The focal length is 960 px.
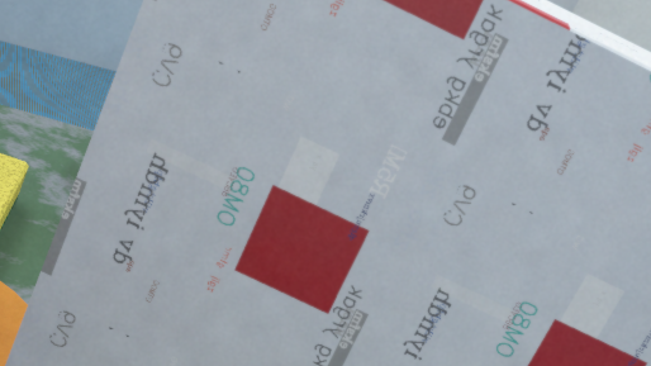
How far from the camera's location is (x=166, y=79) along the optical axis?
29.9 cm

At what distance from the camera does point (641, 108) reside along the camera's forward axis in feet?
0.908

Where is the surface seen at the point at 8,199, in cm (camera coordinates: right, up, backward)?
(-19.1, -1.0, -60.3)

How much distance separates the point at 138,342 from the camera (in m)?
0.327

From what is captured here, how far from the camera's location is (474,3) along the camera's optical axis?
0.907 ft

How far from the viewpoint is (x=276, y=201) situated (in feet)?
0.998

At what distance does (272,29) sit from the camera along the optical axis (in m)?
0.289

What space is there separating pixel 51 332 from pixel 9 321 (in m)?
0.198

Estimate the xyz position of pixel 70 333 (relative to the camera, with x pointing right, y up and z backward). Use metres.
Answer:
(-0.085, -0.050, -0.330)

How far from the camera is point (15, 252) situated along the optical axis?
23.97 inches

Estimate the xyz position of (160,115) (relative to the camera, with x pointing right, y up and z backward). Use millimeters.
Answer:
(-51, 21, -302)

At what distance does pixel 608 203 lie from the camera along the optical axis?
287 millimetres

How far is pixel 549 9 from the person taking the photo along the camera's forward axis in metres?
0.298
